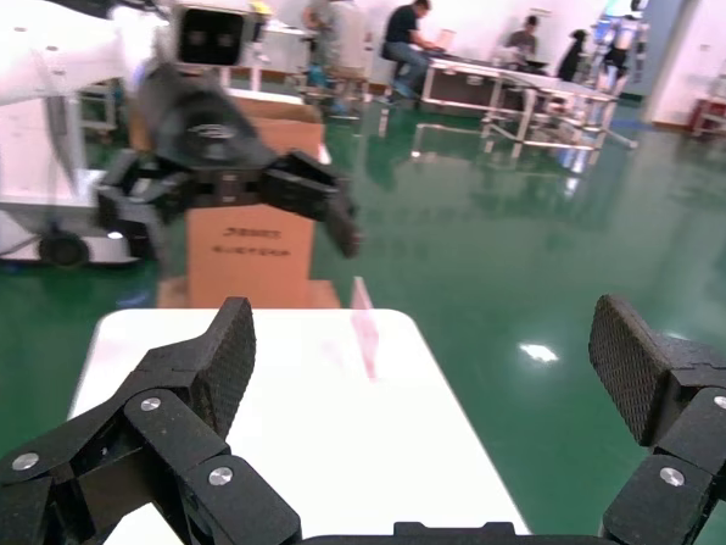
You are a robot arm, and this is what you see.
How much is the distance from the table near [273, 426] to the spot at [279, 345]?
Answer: Roughly 19.1 cm
